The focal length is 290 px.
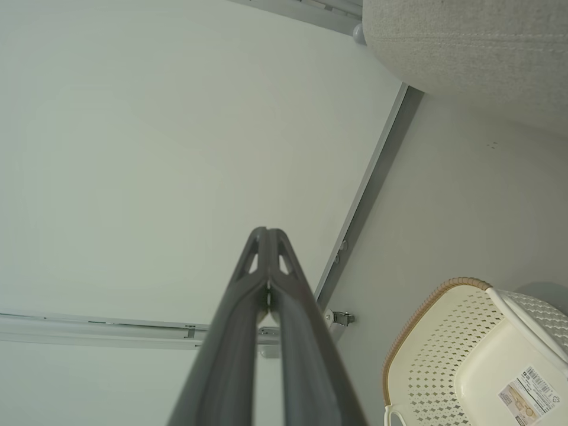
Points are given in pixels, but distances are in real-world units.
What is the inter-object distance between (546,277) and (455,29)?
40.0cm

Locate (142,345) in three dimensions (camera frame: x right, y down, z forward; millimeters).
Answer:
(-424, 402, 835)

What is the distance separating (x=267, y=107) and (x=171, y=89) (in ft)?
0.727

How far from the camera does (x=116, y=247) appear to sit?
0.801 m

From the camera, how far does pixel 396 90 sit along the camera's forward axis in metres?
0.712

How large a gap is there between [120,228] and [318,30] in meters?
0.701

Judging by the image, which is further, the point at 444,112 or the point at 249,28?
the point at 444,112

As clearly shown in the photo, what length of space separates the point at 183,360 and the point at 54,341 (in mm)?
386

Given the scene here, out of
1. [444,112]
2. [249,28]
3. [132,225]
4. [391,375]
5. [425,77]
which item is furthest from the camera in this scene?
[132,225]

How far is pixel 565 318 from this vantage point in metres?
0.382

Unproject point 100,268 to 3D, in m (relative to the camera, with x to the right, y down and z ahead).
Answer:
(-0.554, 0.170, 0.828)

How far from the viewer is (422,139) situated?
733 millimetres

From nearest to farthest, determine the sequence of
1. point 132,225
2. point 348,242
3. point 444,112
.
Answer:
point 444,112, point 132,225, point 348,242

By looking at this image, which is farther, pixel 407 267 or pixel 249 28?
pixel 407 267

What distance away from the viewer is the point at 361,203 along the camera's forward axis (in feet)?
3.080

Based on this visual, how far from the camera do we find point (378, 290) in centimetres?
81.1

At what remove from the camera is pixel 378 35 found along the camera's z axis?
1.189 feet

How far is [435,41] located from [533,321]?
1.016 feet

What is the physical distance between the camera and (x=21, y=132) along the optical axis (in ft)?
1.986

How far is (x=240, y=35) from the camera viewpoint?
600 millimetres

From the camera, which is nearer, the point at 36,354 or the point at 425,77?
the point at 425,77

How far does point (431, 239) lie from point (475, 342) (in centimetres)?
22.9

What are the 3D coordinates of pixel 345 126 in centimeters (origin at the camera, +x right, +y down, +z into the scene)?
(15.4, -21.4, 73.9)
